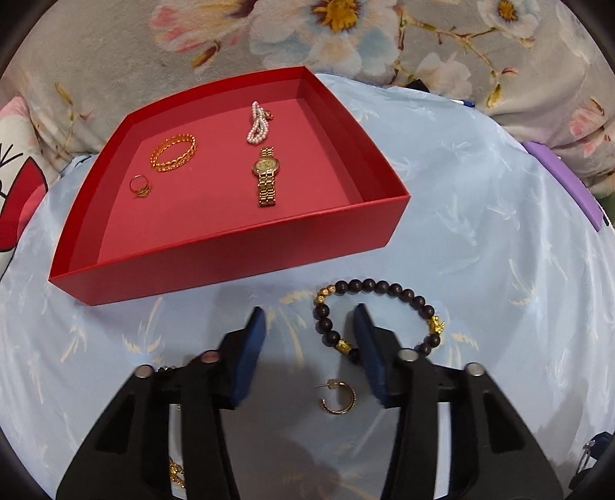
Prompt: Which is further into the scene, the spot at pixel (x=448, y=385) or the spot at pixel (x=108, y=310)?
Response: The spot at pixel (x=108, y=310).

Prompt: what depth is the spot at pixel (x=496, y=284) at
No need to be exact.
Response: 13 cm.

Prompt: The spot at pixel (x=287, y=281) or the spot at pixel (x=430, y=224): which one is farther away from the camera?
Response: The spot at pixel (x=430, y=224).

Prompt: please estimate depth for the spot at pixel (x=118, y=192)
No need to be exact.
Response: 19 cm.

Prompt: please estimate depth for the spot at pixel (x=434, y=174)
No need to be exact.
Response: 19 cm.

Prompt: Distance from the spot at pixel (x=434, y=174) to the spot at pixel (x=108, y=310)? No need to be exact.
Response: 30 cm.

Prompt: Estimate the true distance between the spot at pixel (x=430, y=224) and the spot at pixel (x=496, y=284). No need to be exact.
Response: 7 cm.

